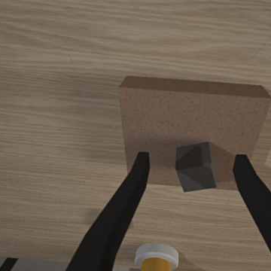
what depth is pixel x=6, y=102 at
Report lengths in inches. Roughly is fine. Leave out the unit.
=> 11
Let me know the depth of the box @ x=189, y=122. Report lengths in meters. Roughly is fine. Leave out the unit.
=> 0.20
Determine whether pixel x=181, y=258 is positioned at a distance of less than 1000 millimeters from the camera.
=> yes
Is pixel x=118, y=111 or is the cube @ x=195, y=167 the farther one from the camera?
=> pixel x=118, y=111
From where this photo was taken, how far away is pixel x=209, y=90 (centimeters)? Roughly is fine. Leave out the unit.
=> 18
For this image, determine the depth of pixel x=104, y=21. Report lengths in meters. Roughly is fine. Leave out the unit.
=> 0.20
